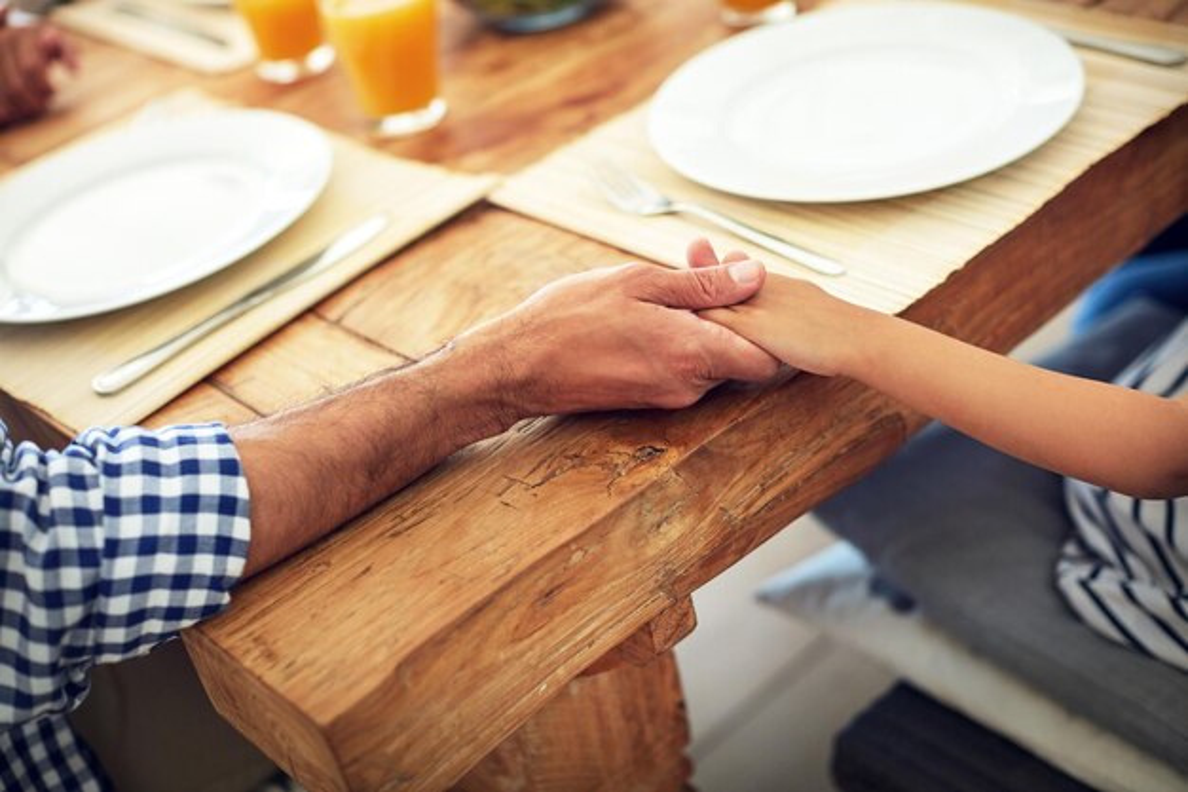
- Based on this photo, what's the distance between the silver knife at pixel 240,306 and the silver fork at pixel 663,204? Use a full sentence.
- Taking depth into account, the silver knife at pixel 240,306 and the silver fork at pixel 663,204 are 268 millimeters apart.
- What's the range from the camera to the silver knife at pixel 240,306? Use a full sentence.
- The silver knife at pixel 240,306 lies at roughly 1155 millimeters from the camera.
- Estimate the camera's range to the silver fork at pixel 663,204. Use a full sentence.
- In camera coordinates, the silver fork at pixel 663,204 has a depth of 1161 millimeters.
